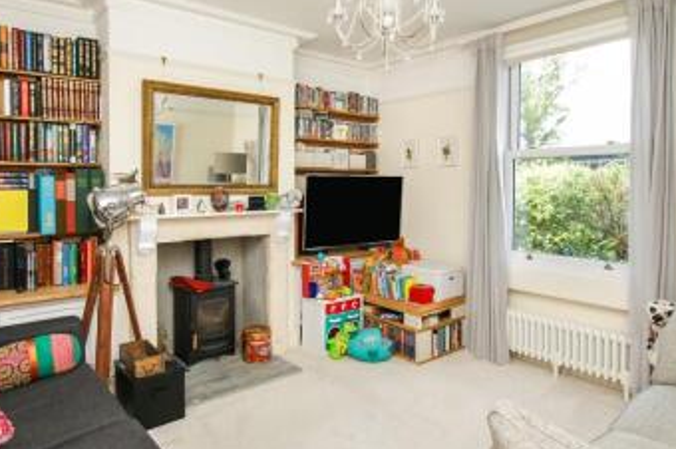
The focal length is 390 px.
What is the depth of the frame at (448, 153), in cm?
364.0
